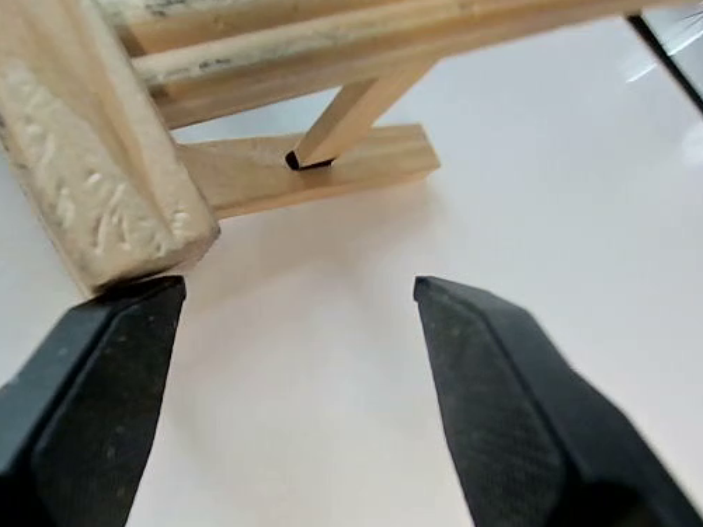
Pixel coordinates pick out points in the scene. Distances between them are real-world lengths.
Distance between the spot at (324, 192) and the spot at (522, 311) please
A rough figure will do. about 0.15m
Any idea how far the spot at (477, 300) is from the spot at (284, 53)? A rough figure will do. about 0.07m
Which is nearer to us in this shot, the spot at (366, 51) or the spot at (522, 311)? the spot at (522, 311)
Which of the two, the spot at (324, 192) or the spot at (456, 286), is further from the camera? the spot at (324, 192)
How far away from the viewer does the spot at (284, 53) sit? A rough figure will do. about 0.09m
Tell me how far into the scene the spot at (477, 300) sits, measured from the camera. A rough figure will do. about 0.08m
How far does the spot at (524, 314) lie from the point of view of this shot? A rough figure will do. about 0.07m
